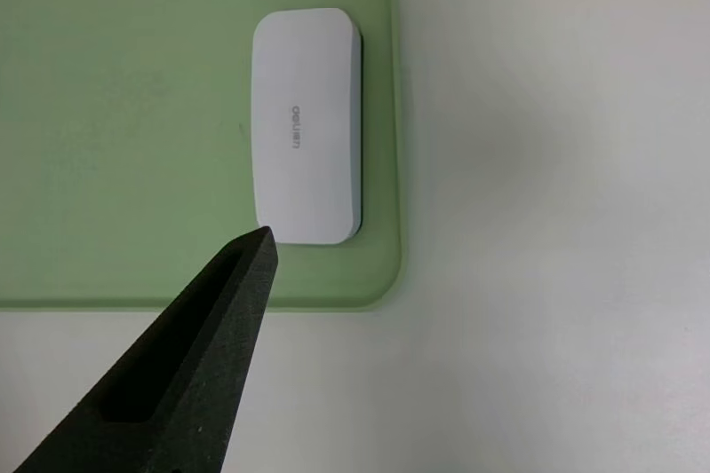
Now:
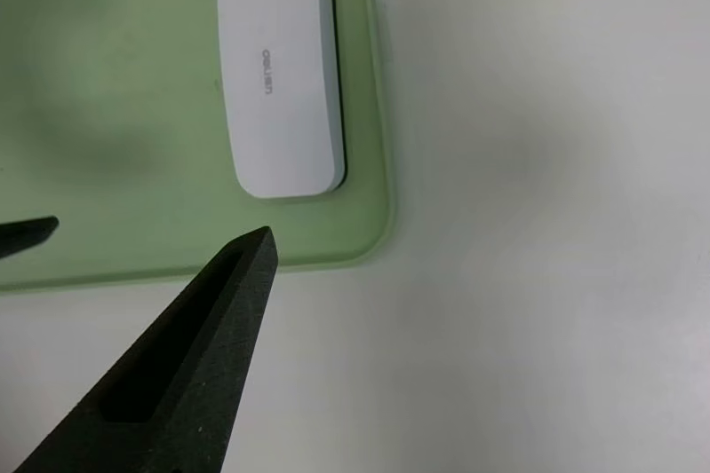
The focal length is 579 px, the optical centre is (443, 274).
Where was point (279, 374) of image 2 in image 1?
[281, 407]
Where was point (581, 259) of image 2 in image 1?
[577, 320]
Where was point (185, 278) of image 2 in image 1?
hidden
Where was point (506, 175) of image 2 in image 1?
[512, 237]
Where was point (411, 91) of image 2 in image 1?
[429, 152]
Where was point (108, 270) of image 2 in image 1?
[119, 295]
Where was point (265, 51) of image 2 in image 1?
[295, 107]
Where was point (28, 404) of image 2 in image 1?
[24, 419]
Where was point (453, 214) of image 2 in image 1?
[460, 269]
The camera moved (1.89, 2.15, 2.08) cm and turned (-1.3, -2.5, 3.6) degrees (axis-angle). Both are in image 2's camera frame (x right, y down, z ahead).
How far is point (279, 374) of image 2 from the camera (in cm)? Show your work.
Same point in image 1: (281, 407)
Lens distortion: small
Corrected for the turn = (281, 407) rotated by (1.3, 2.5, -3.6) degrees = (317, 401)
Shift in x = 317 - 279 = 38 px
Pixels from centre = 317 - 443 = -126 px
Depth = (focal length * move right - pixels from centre * move ahead) / shift = (579 * 1.89 - (-126) * 2.08) / 38 = (1094.31 - (-262.08)) / 38 = 1356.39 / 38 = 35.7 cm
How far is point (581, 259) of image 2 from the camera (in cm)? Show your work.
Same point in image 1: (577, 320)
Lens distortion: small
Corrected for the turn = (577, 320) rotated by (1.3, 2.5, -3.6) degrees = (606, 298)
Shift in y = 298 - 259 = 39 px
Pixels from centre = 298 - 274 = 24 px
Depth = (focal length * move down - pixels from centre * move ahead) / shift = (579 * 2.15 - 24 * 2.08) / 39 = (1244.85 - 49.92) / 39 = 1194.93 / 39 = 30.6 cm
